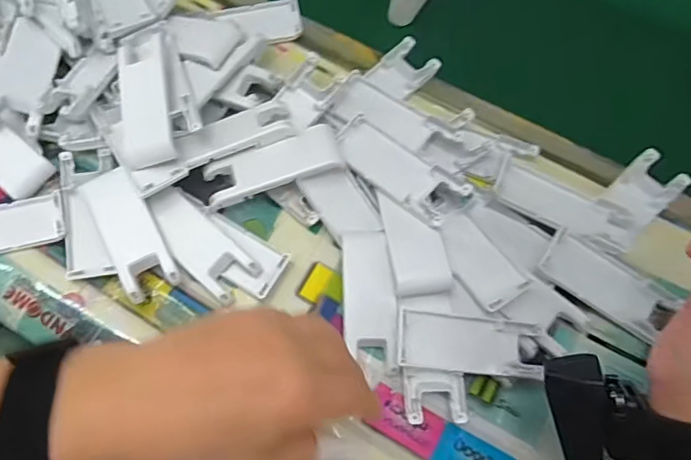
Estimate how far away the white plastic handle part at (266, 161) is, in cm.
38.9
